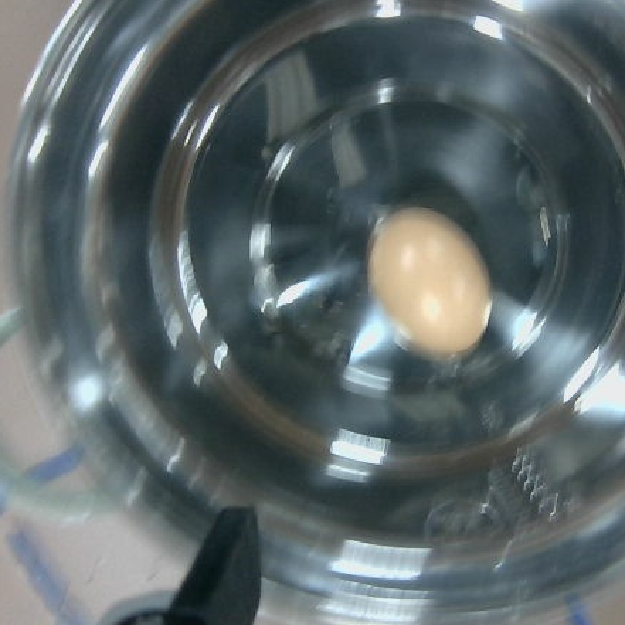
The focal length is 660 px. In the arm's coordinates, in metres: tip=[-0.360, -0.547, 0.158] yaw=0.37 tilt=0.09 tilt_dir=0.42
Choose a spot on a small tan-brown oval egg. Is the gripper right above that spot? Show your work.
Small tan-brown oval egg: pixel (430, 281)
Where the gripper would land: (408, 392)
Error right in the image ≈ 0.006 m
Error up in the image ≈ 0.051 m
Image right, in the arm's axes = (cos(yaw), sin(yaw)) = (cos(0.37), sin(0.37)) = (0.932, 0.362)
Image up, in the arm's axes = (-sin(yaw), cos(yaw)) = (-0.362, 0.932)
Move = error right × image right + error up × image up = 0.006 × (0.932, 0.362) + 0.051 × (-0.362, 0.932) = (-0.013, 0.050) m
Goal = tip + move = (-0.360, -0.547) + (-0.013, 0.050) = (-0.373, -0.497) m
Length of the move = √((-0.013)² + 0.050²) = 0.052 m
Lined up (within 0.02 m)? 0.052 ≥ 0.02, so no
